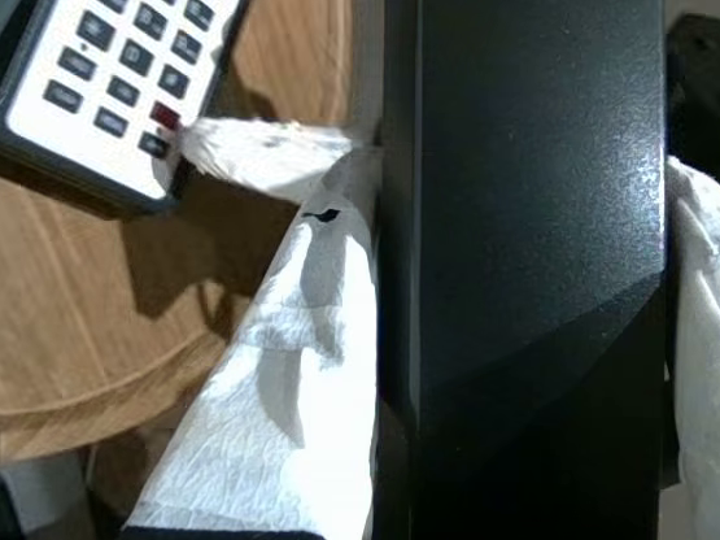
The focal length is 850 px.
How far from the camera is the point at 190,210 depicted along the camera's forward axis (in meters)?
0.40

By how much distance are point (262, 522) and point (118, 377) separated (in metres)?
0.32

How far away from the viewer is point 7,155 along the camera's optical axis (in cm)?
29.3

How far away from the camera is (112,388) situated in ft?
1.22

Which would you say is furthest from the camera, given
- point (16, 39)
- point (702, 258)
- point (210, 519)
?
point (16, 39)

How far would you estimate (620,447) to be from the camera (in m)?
0.09

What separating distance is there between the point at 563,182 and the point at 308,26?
1.377 feet

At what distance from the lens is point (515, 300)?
0.312ft

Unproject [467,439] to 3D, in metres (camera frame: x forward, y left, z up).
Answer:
(0.095, -0.012, -0.019)

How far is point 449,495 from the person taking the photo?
0.10 meters

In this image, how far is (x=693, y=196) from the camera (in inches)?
3.82

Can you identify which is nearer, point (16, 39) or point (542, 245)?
point (542, 245)

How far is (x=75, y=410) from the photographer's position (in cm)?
35.6

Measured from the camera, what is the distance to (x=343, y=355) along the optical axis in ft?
0.27

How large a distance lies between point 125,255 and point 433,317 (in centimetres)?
29.5

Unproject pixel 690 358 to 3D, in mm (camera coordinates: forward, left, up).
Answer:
(86, -35, -9)

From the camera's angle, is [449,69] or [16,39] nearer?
[449,69]

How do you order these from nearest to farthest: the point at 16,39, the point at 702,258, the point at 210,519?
the point at 210,519 → the point at 702,258 → the point at 16,39

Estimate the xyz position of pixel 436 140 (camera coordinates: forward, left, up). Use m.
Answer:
(0.095, -0.009, 0.015)

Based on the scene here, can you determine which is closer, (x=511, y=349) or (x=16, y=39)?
(x=511, y=349)

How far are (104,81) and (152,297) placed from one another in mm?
110

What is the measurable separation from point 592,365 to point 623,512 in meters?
0.02

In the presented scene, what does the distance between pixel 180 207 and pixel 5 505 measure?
44.5 centimetres
